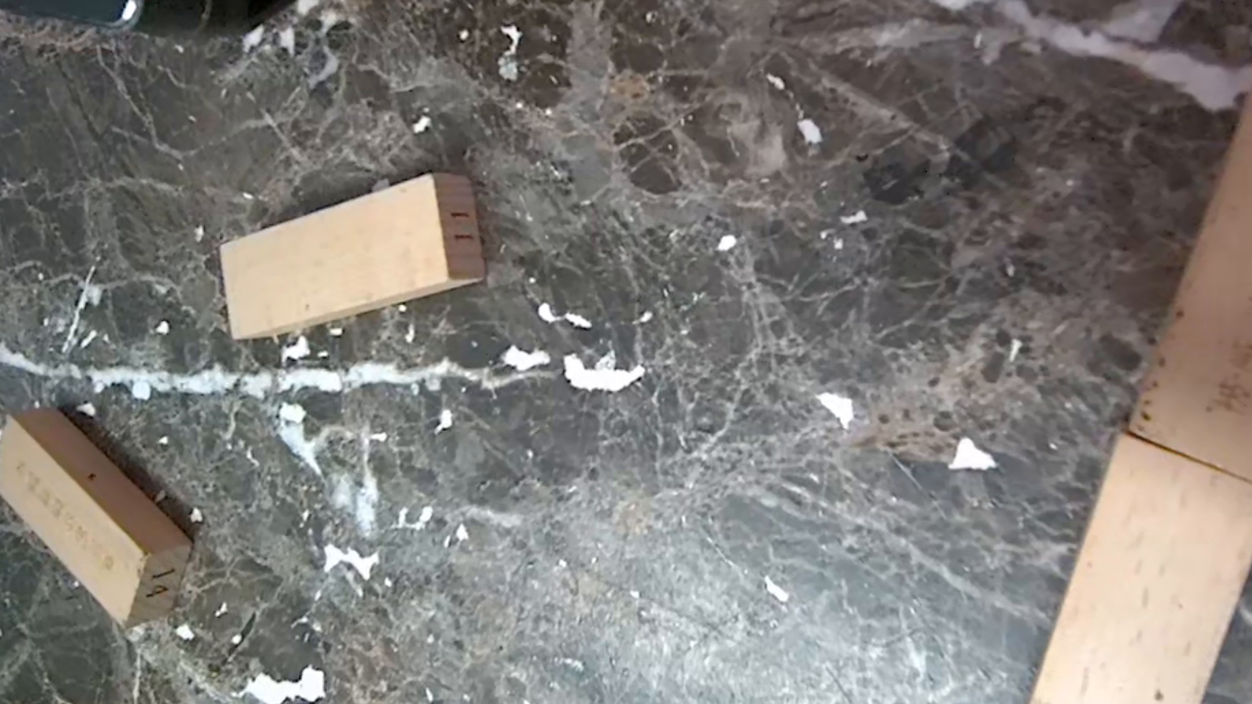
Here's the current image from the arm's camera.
[INFO] the plain tan block @ (382, 249) distance to camera: 0.226 m
[INFO] width (the plain tan block @ (382, 249)): 0.026 m
